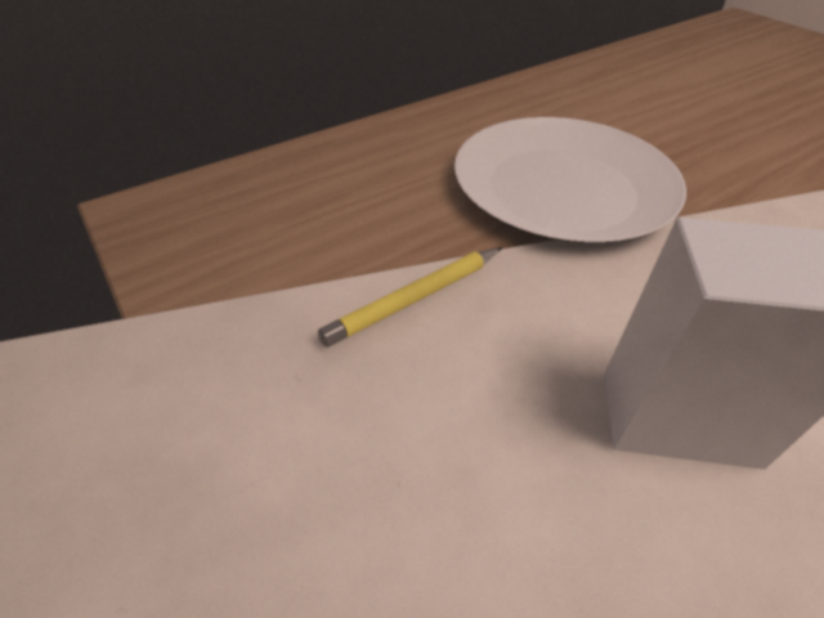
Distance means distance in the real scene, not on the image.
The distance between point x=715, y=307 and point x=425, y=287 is 15.1 cm.
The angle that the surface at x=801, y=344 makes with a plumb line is 0°.
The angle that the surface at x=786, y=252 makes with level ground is 0°.
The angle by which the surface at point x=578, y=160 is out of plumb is 89°.
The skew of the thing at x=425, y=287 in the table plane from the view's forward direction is 54°.
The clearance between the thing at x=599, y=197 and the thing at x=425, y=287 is 1.4 cm.
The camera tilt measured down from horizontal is 47°.
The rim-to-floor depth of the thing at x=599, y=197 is 1.3 cm.
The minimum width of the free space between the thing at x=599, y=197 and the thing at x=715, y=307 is 8.5 cm.
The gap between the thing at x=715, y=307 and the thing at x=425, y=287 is 9.1 cm.
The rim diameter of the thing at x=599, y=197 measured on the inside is 15.1 cm.
